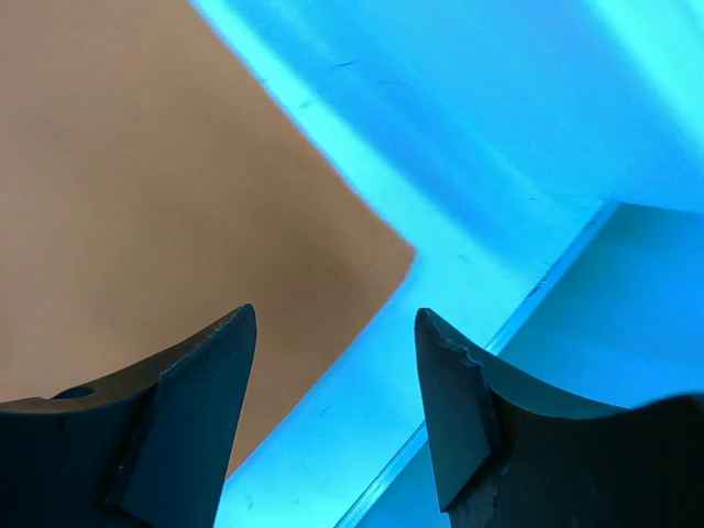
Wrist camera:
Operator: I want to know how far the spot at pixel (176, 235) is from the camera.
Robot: around 20.3 centimeters
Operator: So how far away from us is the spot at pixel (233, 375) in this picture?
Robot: around 12.2 centimeters
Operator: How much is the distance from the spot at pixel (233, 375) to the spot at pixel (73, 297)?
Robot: around 12.3 centimeters
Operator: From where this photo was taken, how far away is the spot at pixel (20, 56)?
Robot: around 17.7 centimeters
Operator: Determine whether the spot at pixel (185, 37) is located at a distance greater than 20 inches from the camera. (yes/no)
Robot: no
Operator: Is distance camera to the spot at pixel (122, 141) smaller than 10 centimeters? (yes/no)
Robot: no
